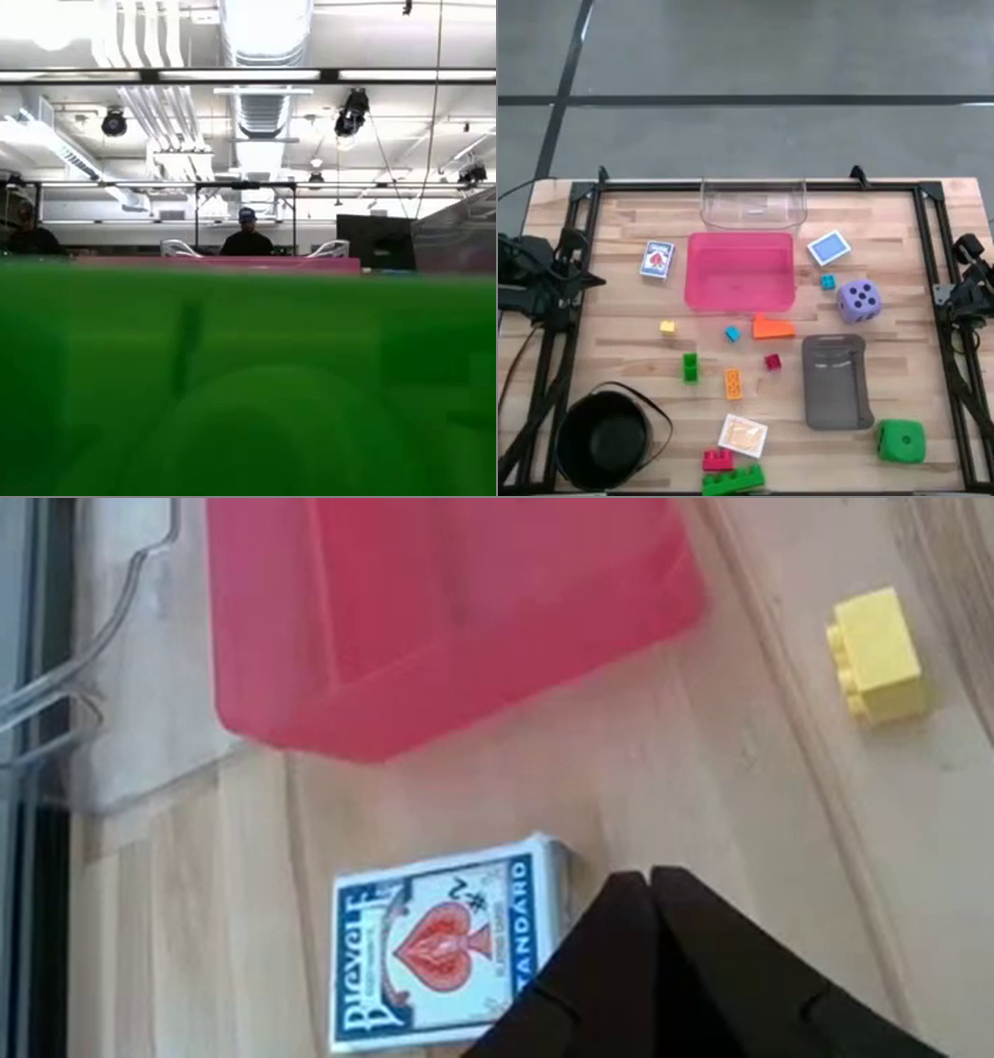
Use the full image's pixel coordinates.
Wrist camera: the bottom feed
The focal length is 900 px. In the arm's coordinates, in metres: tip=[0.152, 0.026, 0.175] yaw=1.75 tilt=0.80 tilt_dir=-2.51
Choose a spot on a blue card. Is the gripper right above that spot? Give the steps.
Blue card: at (446, 945)
Going straight down, the gripper lands at: (865, 1010)
Error right in the picture ≈ -0.138 m
Error up in the picture ≈ 0.026 m
Picture right, in the arm's axes = (cos(yaw), sin(yaw)) = (cos(1.75), sin(1.75)) = (-0.178, 0.984)
Picture up, in the arm's axes = (-sin(yaw), cos(yaw)) = (-0.984, -0.178)
Move = error right * picture right + error up * picture up = -0.138 * (-0.178, 0.984) + 0.026 * (-0.984, -0.178) = (-0.001, -0.140) m
Goal = tip + move = (0.152, 0.026) + (-0.001, -0.140) = (0.151, -0.114) m
Distance to move = sqrt((-0.001)^2 + (-0.140)^2) = 0.140 m
Lined up (within 0.02 m)? 0.140 >= 0.02, so no
